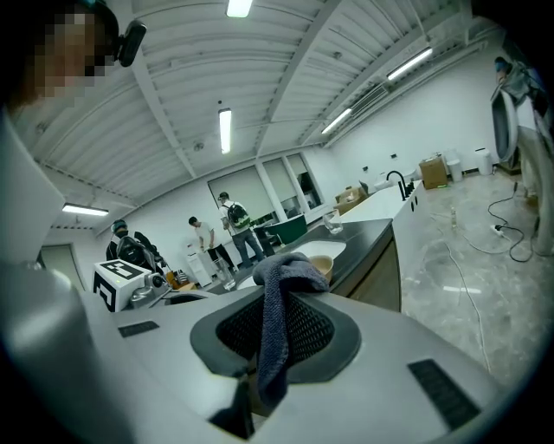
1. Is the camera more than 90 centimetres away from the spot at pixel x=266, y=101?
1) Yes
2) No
1) Yes
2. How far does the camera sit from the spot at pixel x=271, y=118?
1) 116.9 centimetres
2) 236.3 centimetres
2) 236.3 centimetres
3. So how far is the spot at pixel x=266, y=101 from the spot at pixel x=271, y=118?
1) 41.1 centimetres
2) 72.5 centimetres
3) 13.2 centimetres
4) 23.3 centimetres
1) 41.1 centimetres
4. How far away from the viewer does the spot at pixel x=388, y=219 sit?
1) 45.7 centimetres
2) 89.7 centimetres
1) 45.7 centimetres
